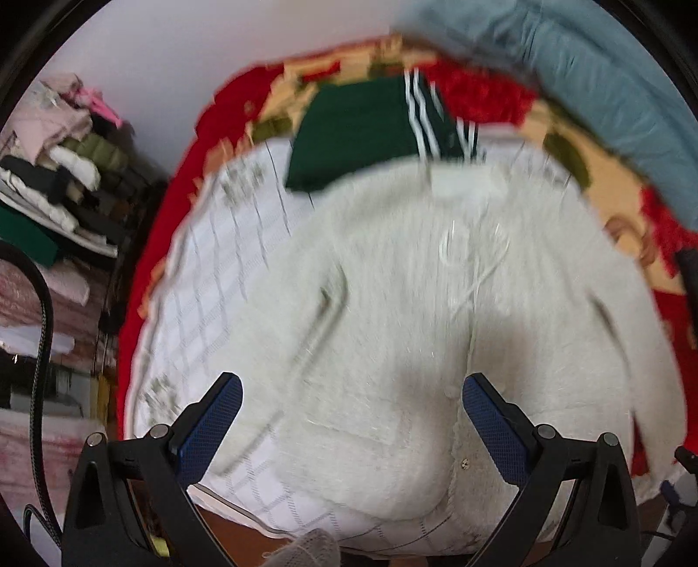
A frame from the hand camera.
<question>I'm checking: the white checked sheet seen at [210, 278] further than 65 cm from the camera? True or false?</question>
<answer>False</answer>
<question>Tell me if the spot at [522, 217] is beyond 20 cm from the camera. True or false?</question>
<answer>True</answer>
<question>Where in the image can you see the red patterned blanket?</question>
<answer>[487, 95]</answer>
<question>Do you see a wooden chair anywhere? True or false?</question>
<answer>False</answer>
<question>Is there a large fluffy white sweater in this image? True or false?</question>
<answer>True</answer>
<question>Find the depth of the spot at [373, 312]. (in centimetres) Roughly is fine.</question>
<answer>Approximately 36 cm</answer>
